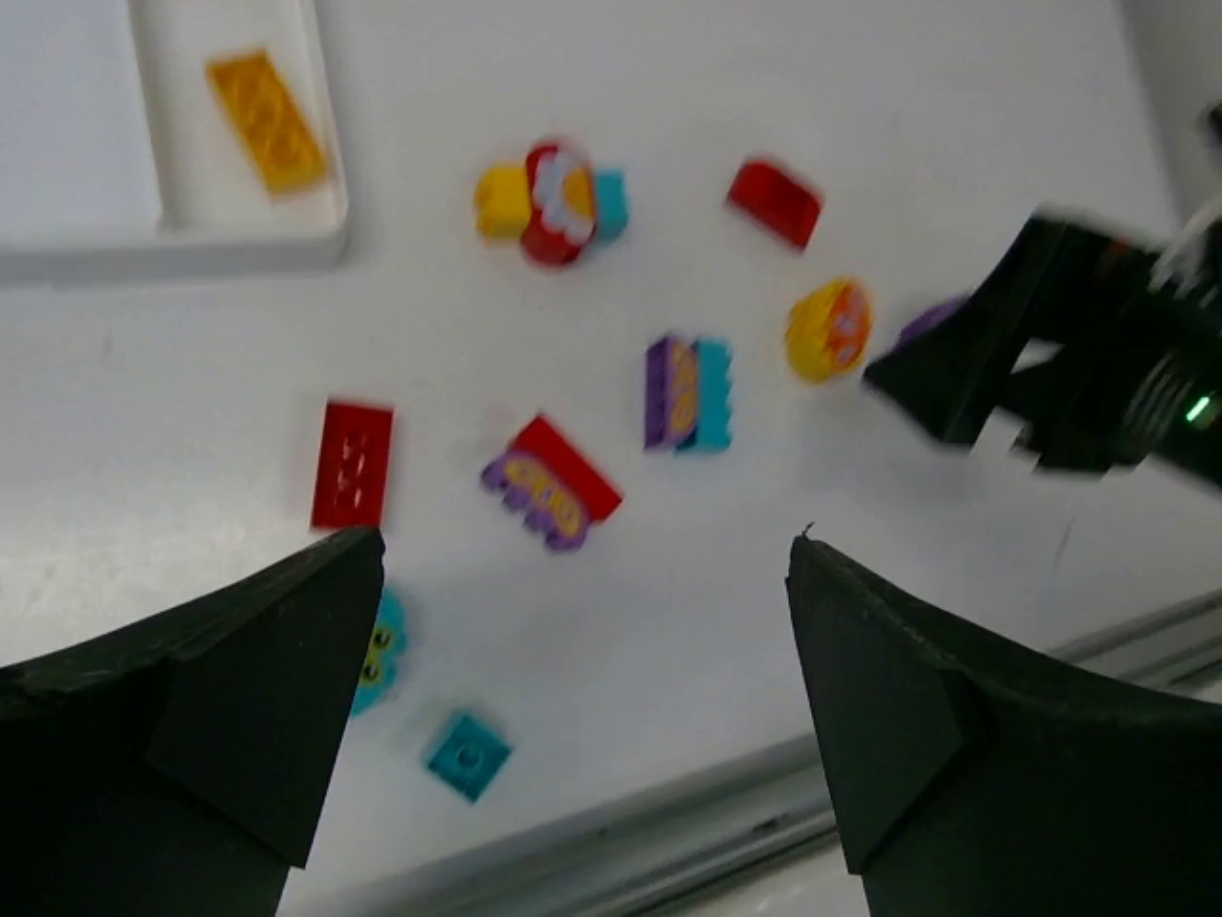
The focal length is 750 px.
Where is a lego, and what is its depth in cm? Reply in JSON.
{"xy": [256, 100], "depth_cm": 36.6}
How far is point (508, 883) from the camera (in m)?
0.39
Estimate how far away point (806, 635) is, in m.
0.13
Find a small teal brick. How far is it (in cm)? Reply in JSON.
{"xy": [468, 755], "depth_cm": 36.0}
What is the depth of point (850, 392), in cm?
49.7
